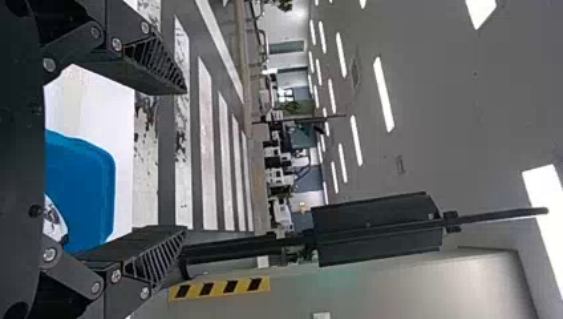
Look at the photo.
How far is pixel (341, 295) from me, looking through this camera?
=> approximately 2.2m
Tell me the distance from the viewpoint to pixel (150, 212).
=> approximately 2.2m
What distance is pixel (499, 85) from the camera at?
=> approximately 2.2m
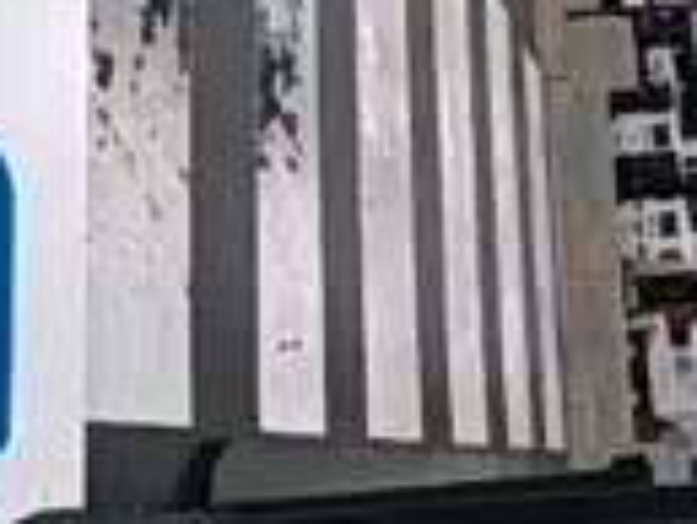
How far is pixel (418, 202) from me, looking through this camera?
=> approximately 4.2m
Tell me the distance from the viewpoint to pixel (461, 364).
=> approximately 4.5m
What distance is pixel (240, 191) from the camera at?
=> approximately 2.8m
